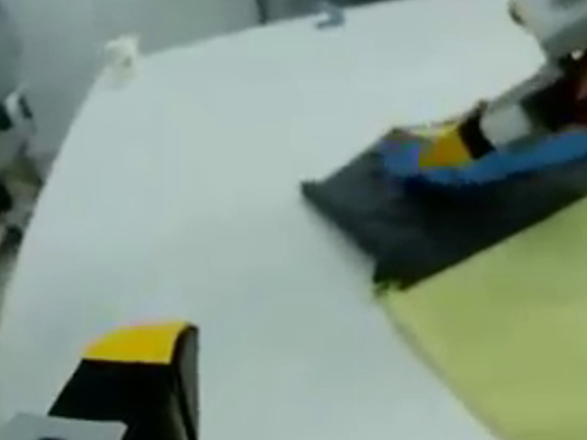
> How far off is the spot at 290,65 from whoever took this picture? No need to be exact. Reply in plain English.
About 30in.
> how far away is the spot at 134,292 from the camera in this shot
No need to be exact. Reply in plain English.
14in.
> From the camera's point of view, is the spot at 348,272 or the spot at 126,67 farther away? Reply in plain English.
I think the spot at 126,67.
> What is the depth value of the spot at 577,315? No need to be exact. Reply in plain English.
Looks like 9in.
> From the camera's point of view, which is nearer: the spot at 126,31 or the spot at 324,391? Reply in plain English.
That's the spot at 324,391.
